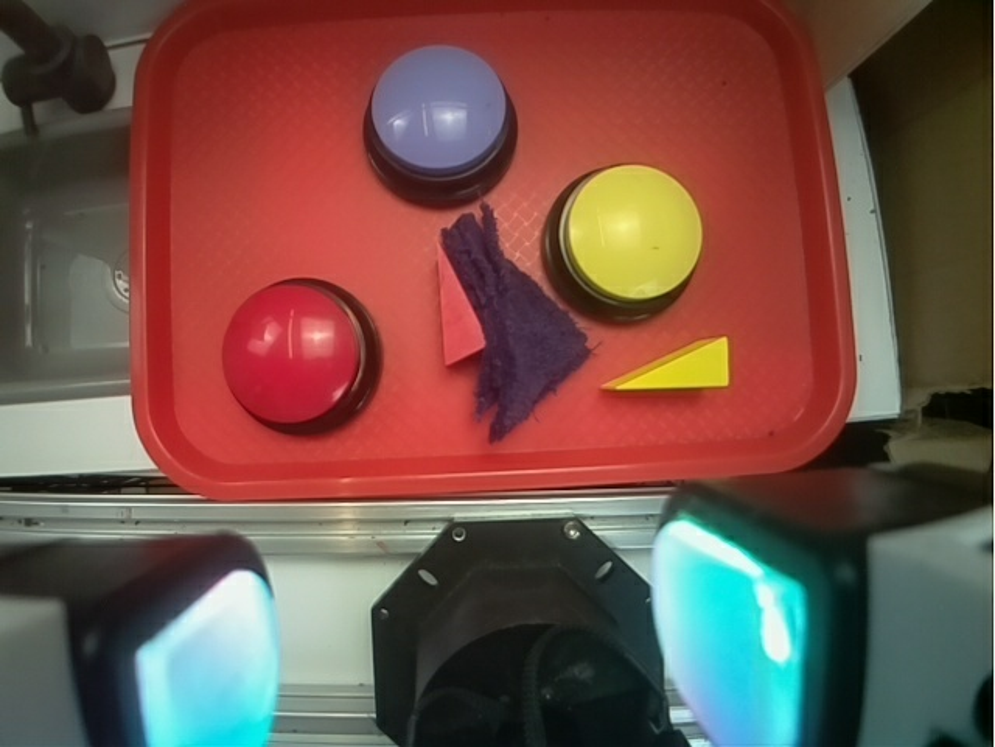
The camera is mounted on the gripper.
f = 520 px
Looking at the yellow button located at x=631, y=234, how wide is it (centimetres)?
It's about 7.2 centimetres across.
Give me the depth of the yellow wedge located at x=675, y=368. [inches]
The depth is 10.3 inches.
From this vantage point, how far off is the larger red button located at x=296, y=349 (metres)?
It's 0.251 metres away.
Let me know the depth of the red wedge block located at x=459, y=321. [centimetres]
Close to 26.2 centimetres.
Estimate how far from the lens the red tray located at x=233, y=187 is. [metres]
I'd say 0.289 metres.
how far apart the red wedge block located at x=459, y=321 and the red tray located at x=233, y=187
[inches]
About 6.1 inches.
